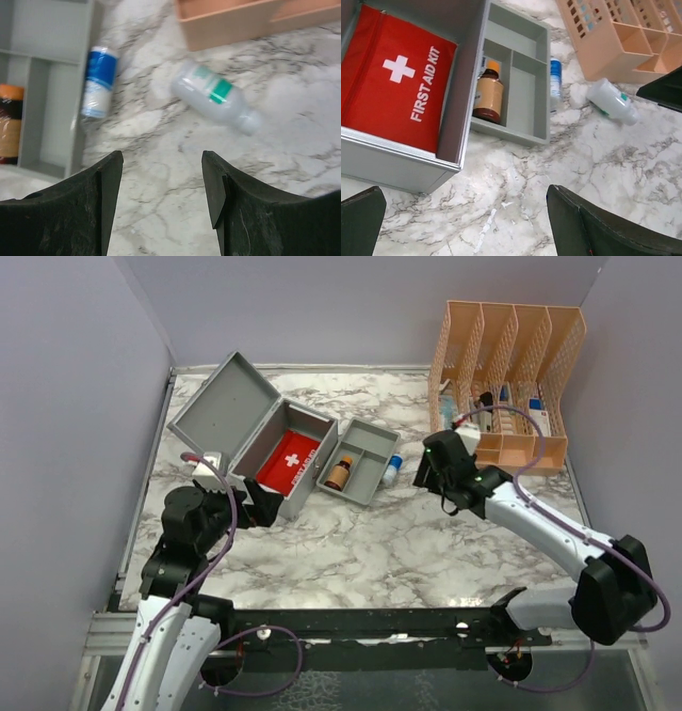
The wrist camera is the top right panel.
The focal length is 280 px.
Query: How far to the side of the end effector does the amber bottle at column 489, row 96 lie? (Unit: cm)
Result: 2.3 cm right
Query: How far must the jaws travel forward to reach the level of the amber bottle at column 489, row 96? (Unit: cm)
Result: about 21.9 cm
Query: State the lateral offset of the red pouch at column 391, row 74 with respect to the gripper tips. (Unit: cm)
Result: 9.5 cm left
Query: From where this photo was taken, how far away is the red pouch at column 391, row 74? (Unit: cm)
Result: about 33.1 cm
